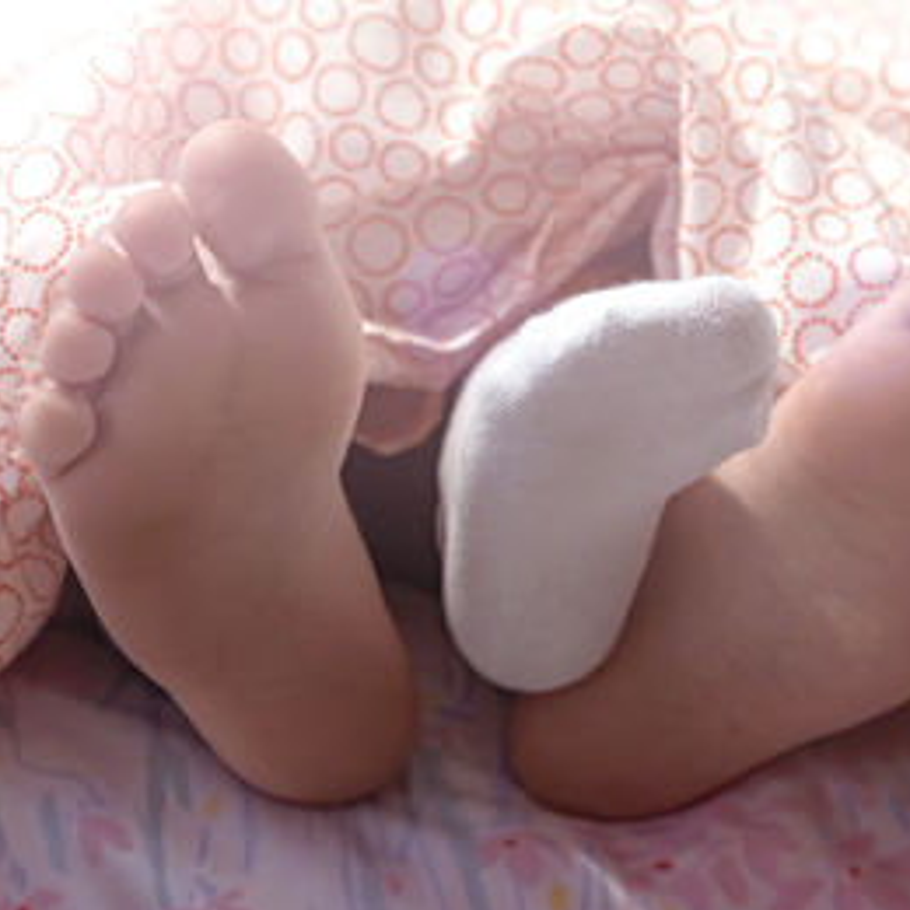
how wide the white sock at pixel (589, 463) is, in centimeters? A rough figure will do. 6
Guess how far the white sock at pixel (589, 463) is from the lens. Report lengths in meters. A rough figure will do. 0.56
